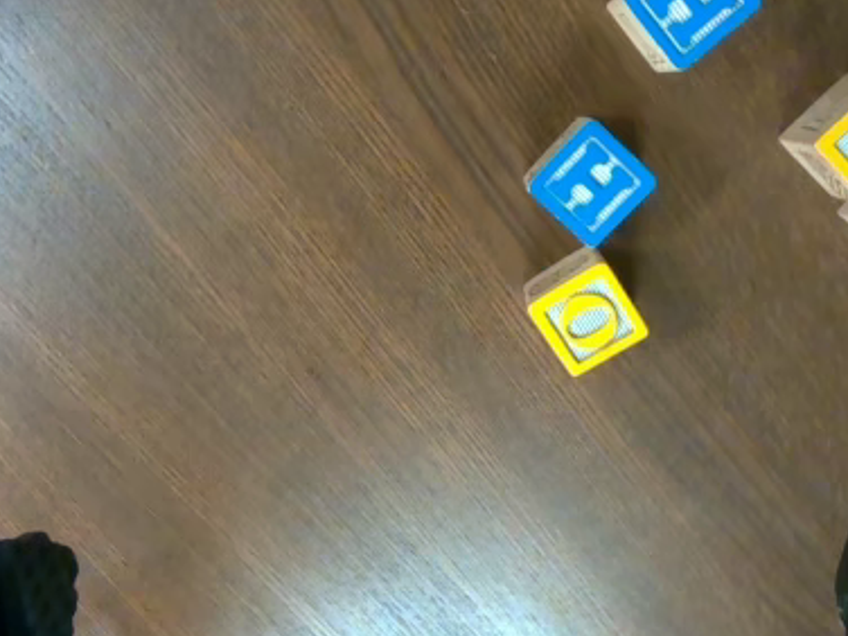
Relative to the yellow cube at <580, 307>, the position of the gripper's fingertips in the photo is lower.
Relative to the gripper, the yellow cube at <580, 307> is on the right.
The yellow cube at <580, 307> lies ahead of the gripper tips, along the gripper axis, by 6 in.
